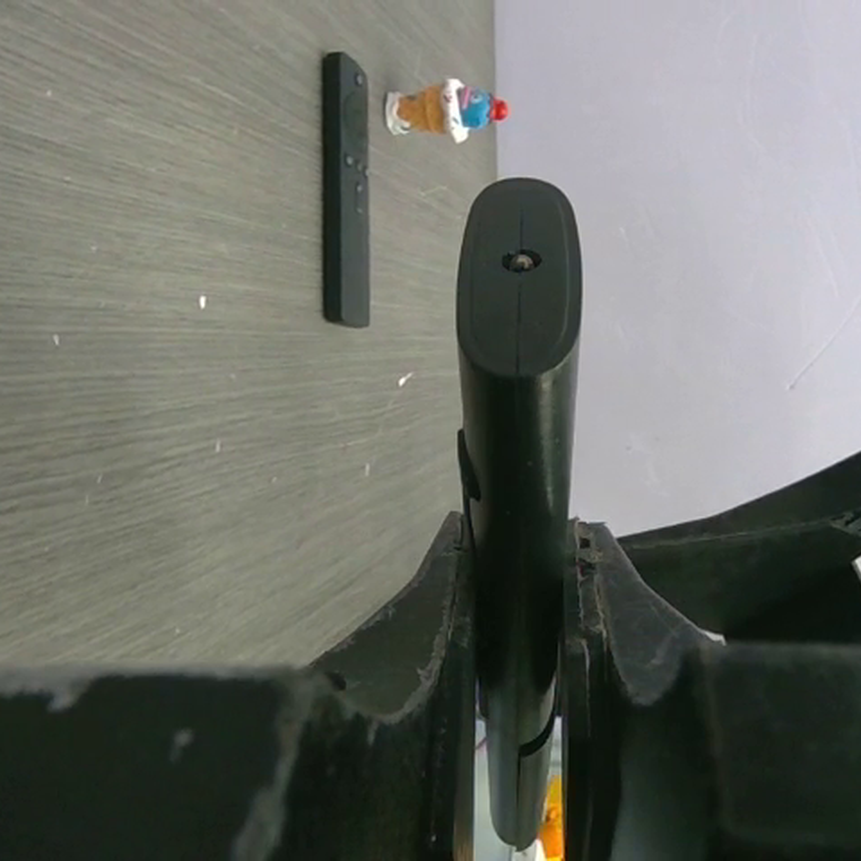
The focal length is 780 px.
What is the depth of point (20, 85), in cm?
23.5
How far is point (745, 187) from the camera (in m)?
0.804
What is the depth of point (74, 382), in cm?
25.7
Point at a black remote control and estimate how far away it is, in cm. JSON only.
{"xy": [343, 99], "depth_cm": 43.0}
